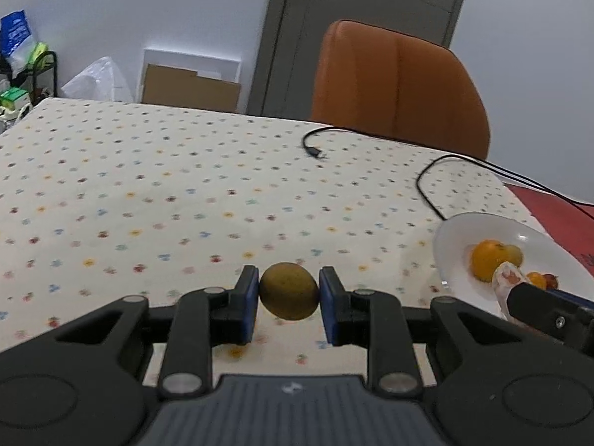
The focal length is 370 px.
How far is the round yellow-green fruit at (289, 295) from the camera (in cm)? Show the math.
Real span ≈ 2.2 cm
Opposite edges: (289, 262), (289, 320)
Span in the image = 320 - 262 = 58 px
Depth = focal length × real span / span in the image = 370 × 2.2 / 58 = 14.0 cm
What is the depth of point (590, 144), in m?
0.800
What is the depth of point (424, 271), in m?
0.300
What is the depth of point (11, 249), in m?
0.214
